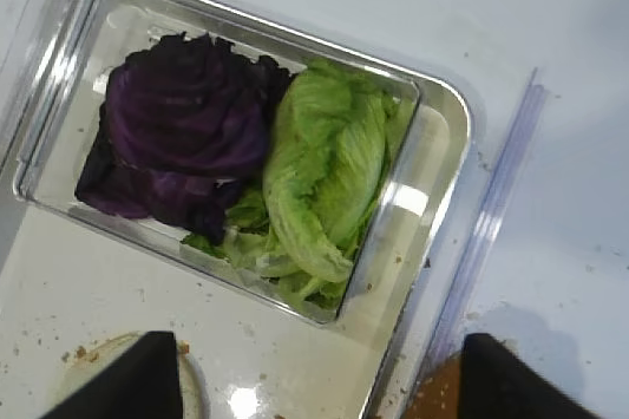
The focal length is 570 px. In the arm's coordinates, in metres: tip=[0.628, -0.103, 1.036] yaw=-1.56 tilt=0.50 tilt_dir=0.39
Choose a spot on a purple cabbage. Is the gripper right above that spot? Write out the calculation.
Purple cabbage: at (188, 112)
Where the gripper would land: (391, 305)
Offset right in the image ≈ -0.102 m
Offset up in the image ≈ 0.102 m
Image right, in the arm's axes = (cos(yaw), sin(yaw)) = (cos(-1.56), sin(-1.56)) = (0.011, -1.000)
Image up, in the arm's axes = (-sin(yaw), cos(yaw)) = (1.000, 0.011)
Move = offset right × image right + offset up × image up = -0.102 × (0.011, -1.000) + 0.102 × (1.000, 0.011) = (0.101, 0.103) m
New position = tip + move = (0.628, -0.103) + (0.101, 0.103) = (0.729, 0.000) m
Distance to move = √(0.101² + 0.103²) = 0.144 m
Lined up (within 0.02 m)? 0.144 ≥ 0.02, so no
